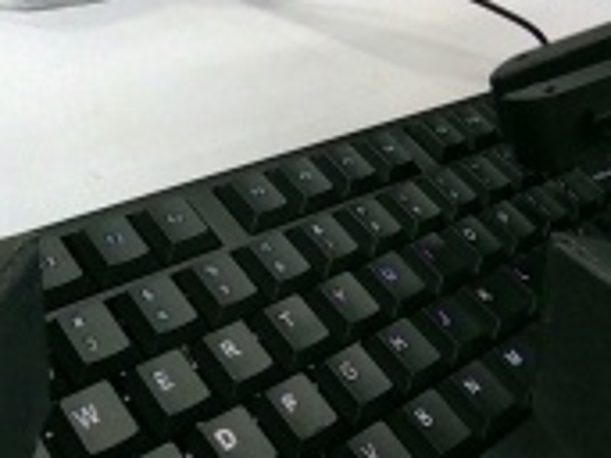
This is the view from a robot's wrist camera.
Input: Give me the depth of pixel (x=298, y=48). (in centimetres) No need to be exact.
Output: approx. 33 cm
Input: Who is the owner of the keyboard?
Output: The photo does not show who owns the keyboard, so I cannot tell.
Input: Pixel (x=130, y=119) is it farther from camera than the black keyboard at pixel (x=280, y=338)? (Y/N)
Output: Y
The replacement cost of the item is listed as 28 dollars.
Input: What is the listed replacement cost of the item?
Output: The listed replacement cost is 28 dollars.
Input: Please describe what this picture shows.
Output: The picture shows a close, slightly blurry view of a black keyboard with light lettering on a white surface, with dark gripper fingers at the left and right edges and another black object at the upper right.
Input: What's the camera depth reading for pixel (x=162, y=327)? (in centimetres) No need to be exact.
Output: approx. 18 cm
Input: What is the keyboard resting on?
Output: The keyboard is resting on a white surface.
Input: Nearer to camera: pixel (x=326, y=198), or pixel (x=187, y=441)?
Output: pixel (x=187, y=441)
